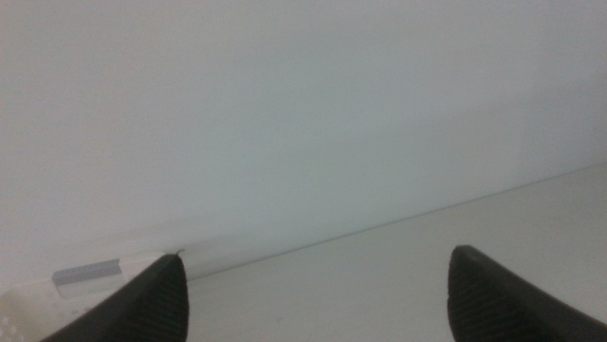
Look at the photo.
Tell me whether the grey handle bar at (88, 274) sits left of the fingers.
[A] Yes
[B] No
[A]
By how much should the gripper move forward to bring its tips level with the grey handle bar at (88, 274)?
[A] 51.3cm
[B] 30.9cm
[B]
